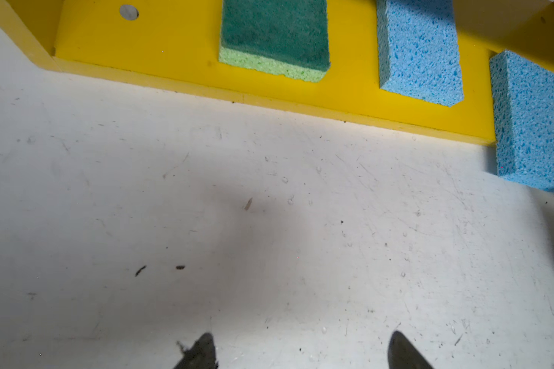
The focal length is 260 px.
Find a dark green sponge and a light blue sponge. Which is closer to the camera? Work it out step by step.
Dark green sponge: at (276, 18), depth ≈ 16.3 cm
Light blue sponge: at (417, 38), depth ≈ 21.1 cm
Depths: 16.3 < 21.1
Closer: dark green sponge
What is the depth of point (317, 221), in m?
0.180
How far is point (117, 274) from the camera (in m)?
0.136
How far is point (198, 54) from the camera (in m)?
0.161
